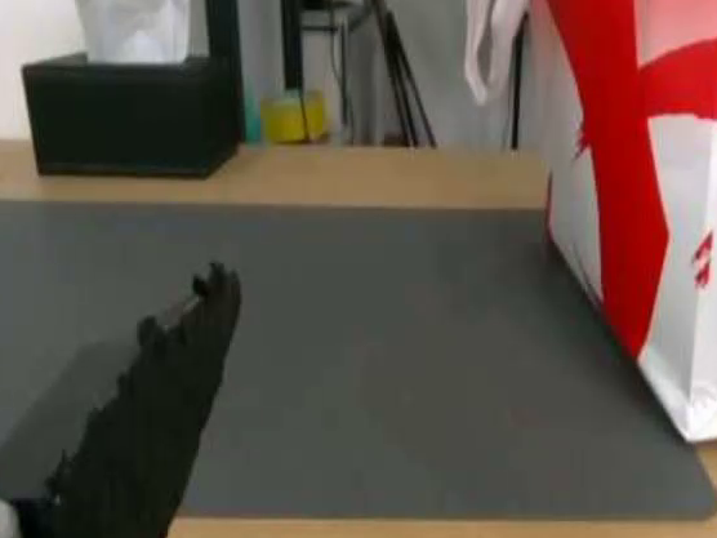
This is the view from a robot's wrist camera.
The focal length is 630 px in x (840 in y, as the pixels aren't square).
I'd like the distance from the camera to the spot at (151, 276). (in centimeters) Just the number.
52.9

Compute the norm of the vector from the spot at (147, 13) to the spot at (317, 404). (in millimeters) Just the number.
541

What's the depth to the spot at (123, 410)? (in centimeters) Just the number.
8.9

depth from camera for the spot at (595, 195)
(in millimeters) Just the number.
359

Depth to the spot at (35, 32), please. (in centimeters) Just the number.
91.1

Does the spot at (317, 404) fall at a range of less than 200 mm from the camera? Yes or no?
no

